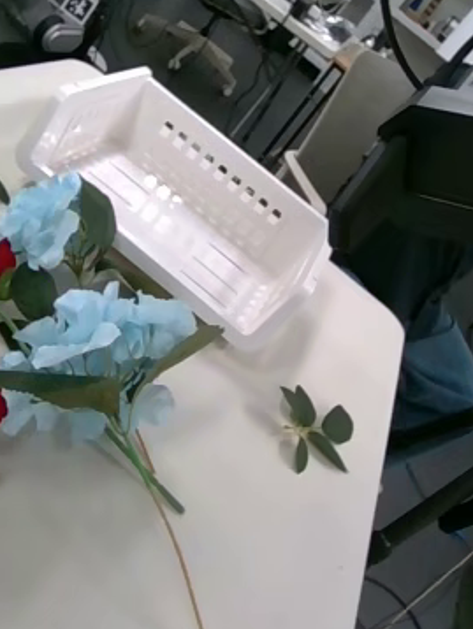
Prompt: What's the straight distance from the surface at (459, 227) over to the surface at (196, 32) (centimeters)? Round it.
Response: 389 cm

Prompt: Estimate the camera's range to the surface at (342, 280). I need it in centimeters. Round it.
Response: 115 cm

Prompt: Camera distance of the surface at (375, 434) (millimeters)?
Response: 882 mm

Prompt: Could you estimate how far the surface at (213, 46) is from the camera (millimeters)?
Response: 3864 mm

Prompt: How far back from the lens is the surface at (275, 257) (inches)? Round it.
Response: 39 in

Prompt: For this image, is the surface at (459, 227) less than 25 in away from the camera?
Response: Yes

